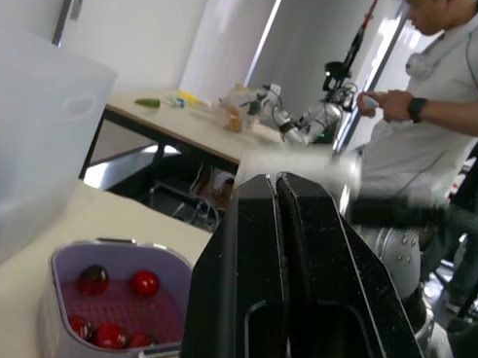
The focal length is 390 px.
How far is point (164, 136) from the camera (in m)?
1.33
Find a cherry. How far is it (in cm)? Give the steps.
Position in the image: (92, 283)
Edges: (77, 280), (109, 280)
Apparent size = 109 - 77 = 32 px
Real size ≈ 3.1 cm
Distance from the camera = focal length * real size / apparent size = 390 * 3.1 / 32 = 37.8 cm
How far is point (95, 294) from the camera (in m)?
0.39
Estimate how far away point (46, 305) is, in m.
0.33
